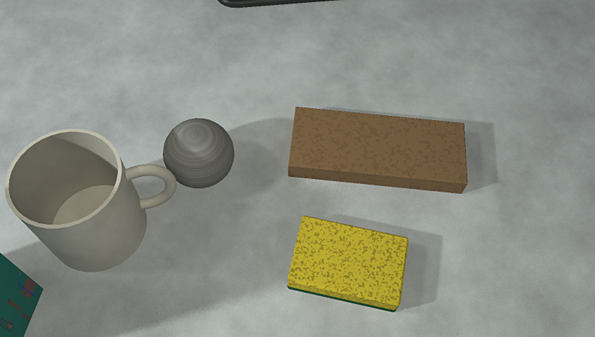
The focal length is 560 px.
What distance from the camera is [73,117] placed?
588mm

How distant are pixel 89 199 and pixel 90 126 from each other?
0.288ft

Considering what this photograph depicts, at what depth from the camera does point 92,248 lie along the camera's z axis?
46.5cm

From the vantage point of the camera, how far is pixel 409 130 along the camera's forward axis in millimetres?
565

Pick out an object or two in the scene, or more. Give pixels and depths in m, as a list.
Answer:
- mug (75,190): 0.537 m
- sponge (349,263): 0.492 m
- ball (198,153): 0.499 m
- box (378,150): 0.552 m

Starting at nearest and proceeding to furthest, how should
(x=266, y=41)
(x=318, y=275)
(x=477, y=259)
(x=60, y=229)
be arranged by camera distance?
1. (x=60, y=229)
2. (x=318, y=275)
3. (x=477, y=259)
4. (x=266, y=41)

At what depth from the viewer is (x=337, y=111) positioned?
1.881 feet

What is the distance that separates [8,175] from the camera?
17.38 inches

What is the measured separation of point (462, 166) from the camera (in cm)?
54.6

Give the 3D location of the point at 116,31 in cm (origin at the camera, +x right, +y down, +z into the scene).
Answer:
(-20.9, -15.8, 64.8)

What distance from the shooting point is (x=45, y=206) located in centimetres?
50.6

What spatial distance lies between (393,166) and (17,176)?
332 millimetres

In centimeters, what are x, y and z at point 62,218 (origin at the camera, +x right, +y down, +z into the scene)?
(-22.0, 4.7, 52.7)

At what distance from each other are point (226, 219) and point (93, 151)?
0.443ft

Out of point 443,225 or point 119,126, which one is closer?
point 443,225

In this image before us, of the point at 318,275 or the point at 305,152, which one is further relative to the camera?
the point at 305,152

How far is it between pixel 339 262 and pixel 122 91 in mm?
302

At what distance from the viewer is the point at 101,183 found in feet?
1.780
